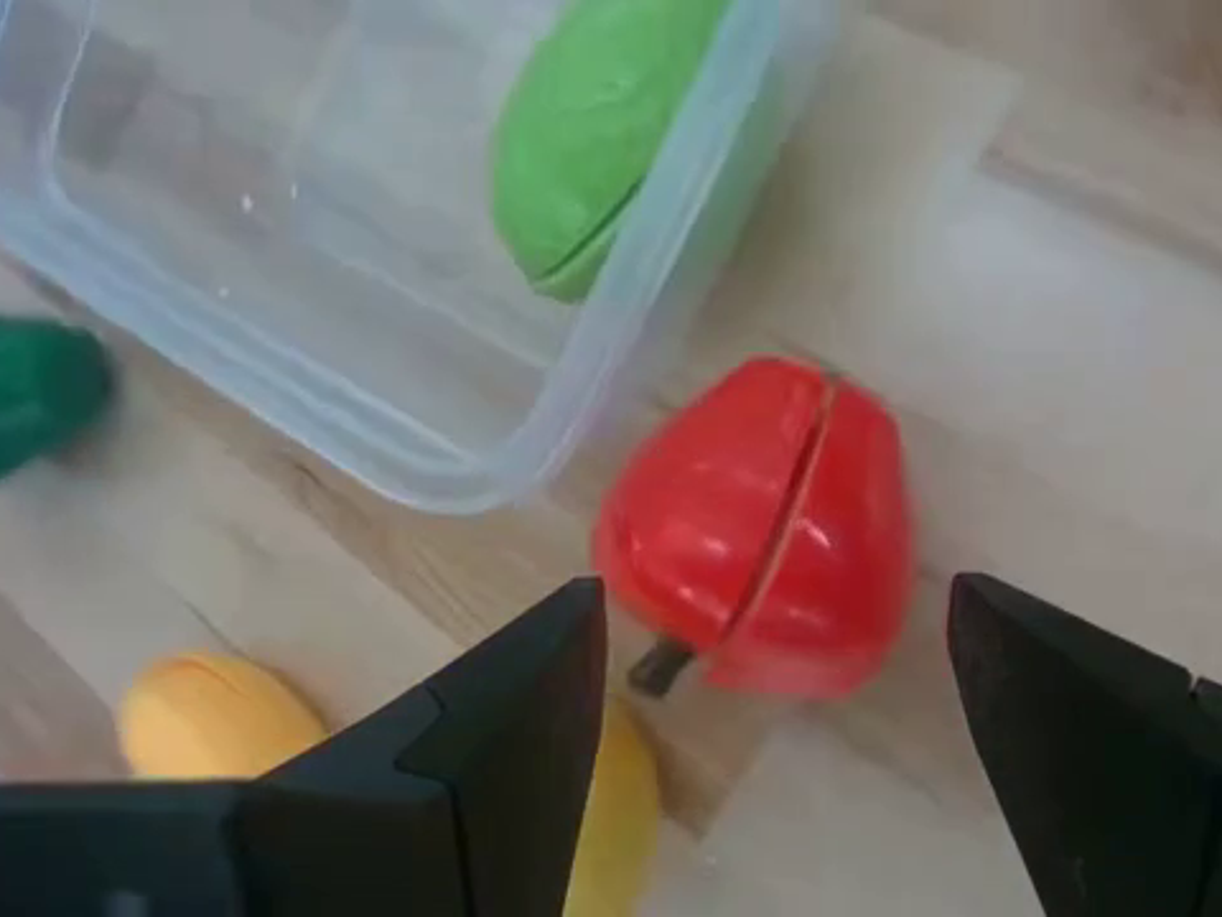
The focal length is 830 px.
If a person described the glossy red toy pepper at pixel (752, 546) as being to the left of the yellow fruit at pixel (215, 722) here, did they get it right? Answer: No
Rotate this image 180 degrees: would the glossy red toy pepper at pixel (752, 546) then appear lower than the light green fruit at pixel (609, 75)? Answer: No
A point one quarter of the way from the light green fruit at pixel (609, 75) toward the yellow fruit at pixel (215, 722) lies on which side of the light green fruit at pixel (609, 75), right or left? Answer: Left
